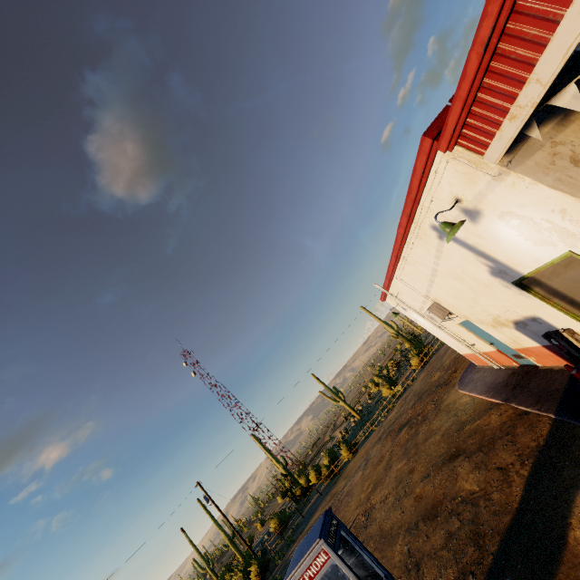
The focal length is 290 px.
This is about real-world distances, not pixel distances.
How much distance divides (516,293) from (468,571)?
5.45 meters

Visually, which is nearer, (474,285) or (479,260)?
(479,260)

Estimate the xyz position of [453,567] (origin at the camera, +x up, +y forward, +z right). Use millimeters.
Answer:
(-5635, 5883, 3318)

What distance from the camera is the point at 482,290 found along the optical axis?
686 cm

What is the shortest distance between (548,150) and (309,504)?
109ft

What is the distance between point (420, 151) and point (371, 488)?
50.1ft

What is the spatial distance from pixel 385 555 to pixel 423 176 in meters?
10.5

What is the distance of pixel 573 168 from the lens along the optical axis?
358 centimetres

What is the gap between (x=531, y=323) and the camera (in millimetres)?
6629

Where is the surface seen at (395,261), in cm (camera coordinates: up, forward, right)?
(87, 884, 322)

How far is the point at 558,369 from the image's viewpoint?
7434 millimetres

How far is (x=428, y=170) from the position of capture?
4672 millimetres

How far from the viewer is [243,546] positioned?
256ft

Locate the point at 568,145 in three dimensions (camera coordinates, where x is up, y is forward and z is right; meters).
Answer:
(1.83, 3.66, 3.52)

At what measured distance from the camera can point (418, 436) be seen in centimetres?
1316

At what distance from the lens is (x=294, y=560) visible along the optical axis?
4.72 meters

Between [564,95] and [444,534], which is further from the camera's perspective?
[444,534]

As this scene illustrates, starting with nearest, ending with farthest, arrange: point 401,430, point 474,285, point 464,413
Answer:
point 474,285 → point 464,413 → point 401,430

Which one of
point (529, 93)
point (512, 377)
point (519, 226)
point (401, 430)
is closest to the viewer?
point (529, 93)

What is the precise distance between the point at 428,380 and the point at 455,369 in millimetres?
4302

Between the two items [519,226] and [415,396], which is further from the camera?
[415,396]

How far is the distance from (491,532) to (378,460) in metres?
11.7

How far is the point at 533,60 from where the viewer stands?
8.75 feet
